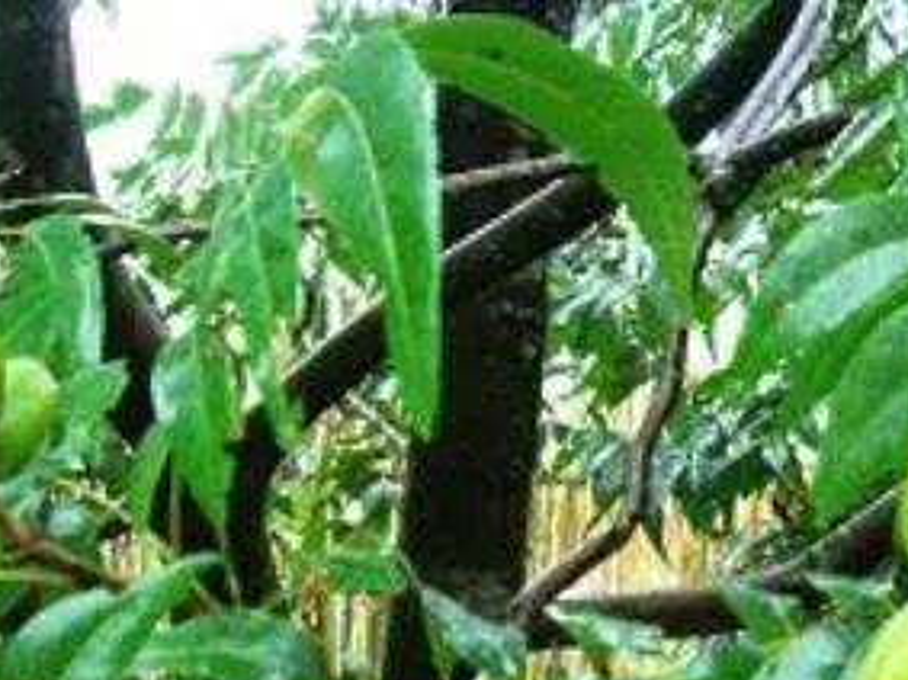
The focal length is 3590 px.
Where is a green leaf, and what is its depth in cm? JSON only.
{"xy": [383, 197], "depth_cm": 78.2}
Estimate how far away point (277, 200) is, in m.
0.831
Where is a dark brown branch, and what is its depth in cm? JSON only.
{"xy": [710, 604], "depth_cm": 136.7}
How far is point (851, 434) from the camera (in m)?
0.858
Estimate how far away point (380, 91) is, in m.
0.802
